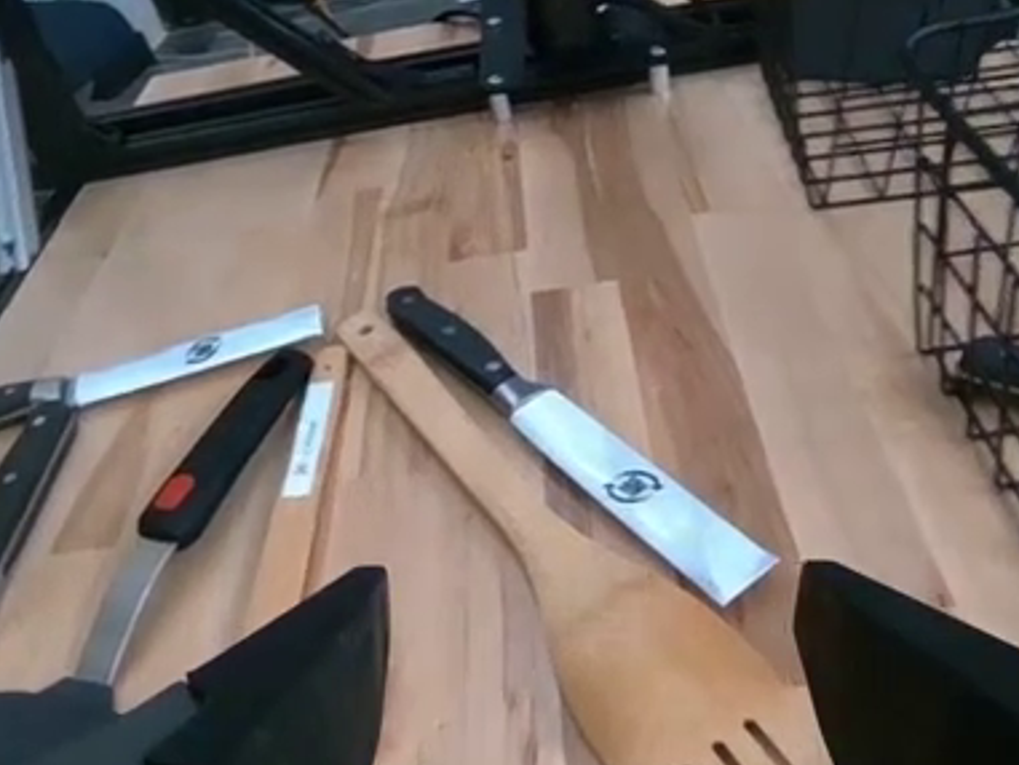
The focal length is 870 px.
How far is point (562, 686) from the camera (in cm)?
28.2
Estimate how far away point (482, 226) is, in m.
0.490
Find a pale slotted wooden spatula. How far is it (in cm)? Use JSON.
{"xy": [683, 710], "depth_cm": 27.0}
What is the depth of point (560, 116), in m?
0.571
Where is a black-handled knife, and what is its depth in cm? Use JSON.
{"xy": [191, 496], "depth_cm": 34.4}
